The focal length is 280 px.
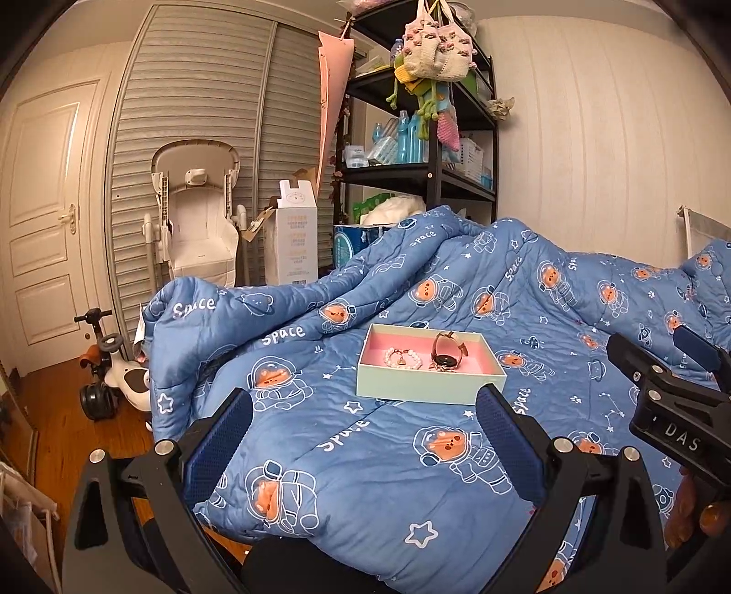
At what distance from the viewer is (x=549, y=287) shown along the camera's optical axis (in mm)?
579

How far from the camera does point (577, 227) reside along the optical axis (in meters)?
1.13

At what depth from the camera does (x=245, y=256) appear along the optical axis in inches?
53.57

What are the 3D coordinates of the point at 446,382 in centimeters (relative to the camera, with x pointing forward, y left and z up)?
(34.1, -10.3, -9.6)

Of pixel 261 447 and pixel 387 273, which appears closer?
pixel 261 447

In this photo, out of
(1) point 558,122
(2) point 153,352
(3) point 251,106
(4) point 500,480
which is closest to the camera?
(4) point 500,480

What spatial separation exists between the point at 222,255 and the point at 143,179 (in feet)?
2.00

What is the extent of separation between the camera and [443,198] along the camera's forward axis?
162.3 centimetres

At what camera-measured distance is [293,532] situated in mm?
198

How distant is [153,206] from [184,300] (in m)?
1.14

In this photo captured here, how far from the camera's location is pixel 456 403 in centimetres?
35.0

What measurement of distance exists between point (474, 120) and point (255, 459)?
1.72 metres

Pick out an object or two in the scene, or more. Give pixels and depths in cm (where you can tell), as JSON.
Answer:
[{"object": "watch", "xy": [445, 352], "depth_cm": 48.6}, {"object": "shelf", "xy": [411, 173], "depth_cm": 90.6}, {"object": "box", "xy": [429, 386], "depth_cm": 34.6}, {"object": "quilt", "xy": [365, 457], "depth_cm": 25.5}, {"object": "door", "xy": [41, 219]}, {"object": "high chair", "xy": [197, 214], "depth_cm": 119.9}]

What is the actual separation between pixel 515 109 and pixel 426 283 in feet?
4.76

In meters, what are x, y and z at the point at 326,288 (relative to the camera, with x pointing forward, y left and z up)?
(0.564, 0.079, 0.039)

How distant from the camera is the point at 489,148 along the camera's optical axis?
1.34 meters

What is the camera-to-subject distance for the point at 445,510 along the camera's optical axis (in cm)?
18.8

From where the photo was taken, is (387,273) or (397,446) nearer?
(397,446)
